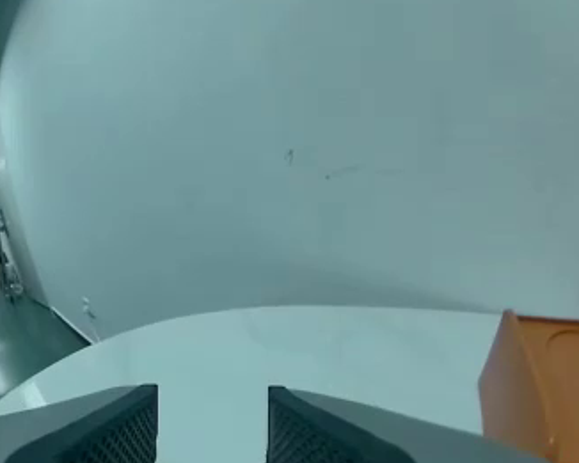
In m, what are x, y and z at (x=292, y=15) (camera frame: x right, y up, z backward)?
(0.022, 0.310, -0.345)

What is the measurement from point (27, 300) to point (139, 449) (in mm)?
3733

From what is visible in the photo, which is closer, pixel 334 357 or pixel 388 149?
pixel 334 357

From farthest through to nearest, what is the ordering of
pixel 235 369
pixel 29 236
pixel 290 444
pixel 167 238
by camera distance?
pixel 29 236 → pixel 167 238 → pixel 235 369 → pixel 290 444

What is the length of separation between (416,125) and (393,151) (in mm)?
43

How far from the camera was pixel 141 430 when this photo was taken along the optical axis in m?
0.074

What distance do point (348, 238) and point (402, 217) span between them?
7.9 centimetres

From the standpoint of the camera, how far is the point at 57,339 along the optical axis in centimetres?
147.9

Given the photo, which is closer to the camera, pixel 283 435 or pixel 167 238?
pixel 283 435

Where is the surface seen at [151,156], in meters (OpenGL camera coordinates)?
(-0.306, 0.180, -0.555)

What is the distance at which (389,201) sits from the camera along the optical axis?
36.5 cm

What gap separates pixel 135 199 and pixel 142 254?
162mm

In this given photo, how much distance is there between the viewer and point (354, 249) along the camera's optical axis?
1.318 ft

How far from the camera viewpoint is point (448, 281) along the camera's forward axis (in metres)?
0.350

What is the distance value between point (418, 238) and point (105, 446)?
1.247 ft

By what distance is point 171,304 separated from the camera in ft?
2.195

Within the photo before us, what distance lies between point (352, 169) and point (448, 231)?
14.5 cm

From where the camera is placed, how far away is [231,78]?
1.363 ft

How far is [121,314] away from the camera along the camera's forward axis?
0.868 metres

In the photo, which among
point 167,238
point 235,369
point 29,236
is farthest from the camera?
point 29,236

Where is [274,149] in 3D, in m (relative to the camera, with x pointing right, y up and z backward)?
(-0.020, 0.127, -0.420)

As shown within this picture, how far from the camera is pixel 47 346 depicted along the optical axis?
139.3 centimetres

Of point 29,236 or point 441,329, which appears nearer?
point 441,329
